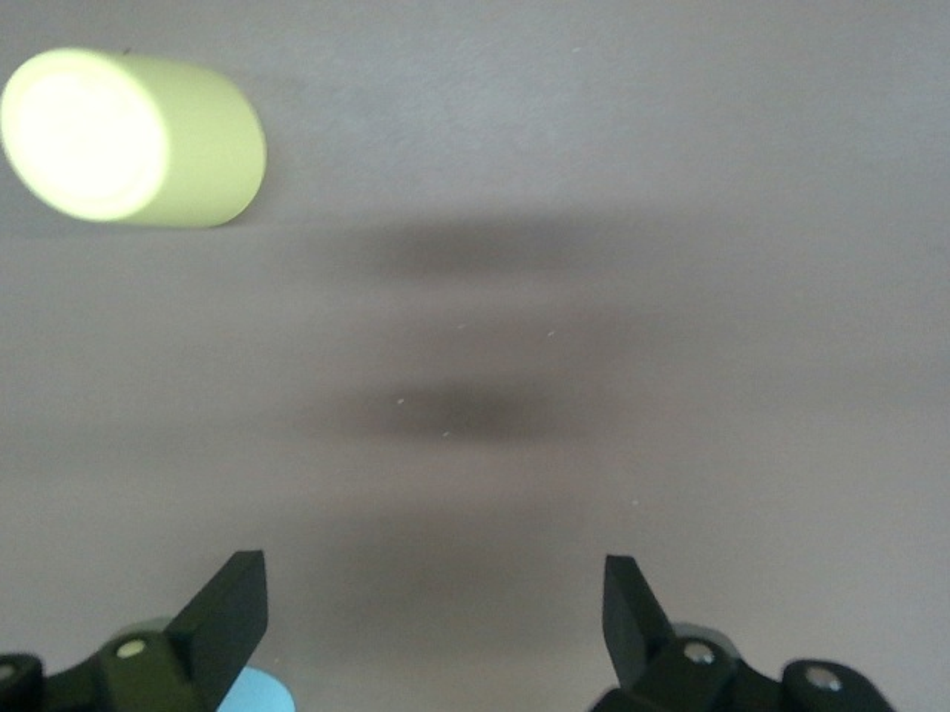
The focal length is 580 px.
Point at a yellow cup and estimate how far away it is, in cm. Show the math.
Position in the image: (134, 137)
Opposite edges: (121, 222), (143, 56)
Apparent size = sqrt((143 - 121)^2 + (222 - 56)^2) = 167 px
Real size ≈ 6.1 cm
Distance from the camera = focal length * real size / apparent size = 580 * 6.1 / 167 = 21.2 cm
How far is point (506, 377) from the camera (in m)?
0.320
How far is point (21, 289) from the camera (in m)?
0.294
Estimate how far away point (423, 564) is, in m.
0.356
